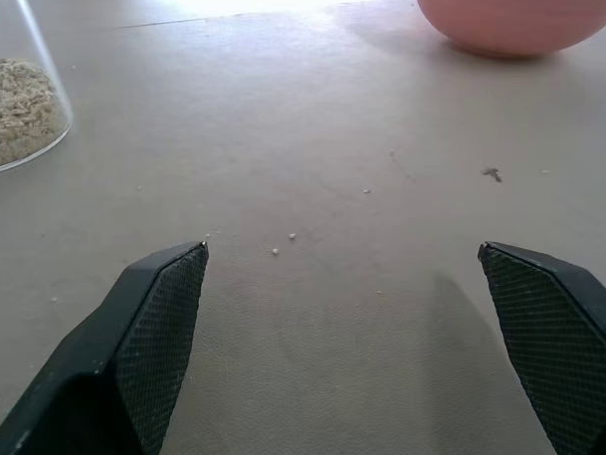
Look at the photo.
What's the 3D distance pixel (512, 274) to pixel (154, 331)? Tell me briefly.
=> The Euclidean distance from pixel (512, 274) to pixel (154, 331) measures 7.8 centimetres.
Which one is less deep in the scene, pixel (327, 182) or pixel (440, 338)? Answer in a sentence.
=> Looking at pixel (327, 182) and pixel (440, 338), what sits nearer the lens is pixel (440, 338).
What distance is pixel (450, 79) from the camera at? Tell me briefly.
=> The range from the camera to pixel (450, 79) is 21.5 centimetres.
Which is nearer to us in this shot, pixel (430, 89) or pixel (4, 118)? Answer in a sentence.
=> Looking at pixel (430, 89) and pixel (4, 118), the camera sits closer to pixel (4, 118).
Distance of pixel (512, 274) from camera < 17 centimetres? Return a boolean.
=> True
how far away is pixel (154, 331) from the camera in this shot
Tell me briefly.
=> Pixel (154, 331) is at a depth of 7.2 centimetres.
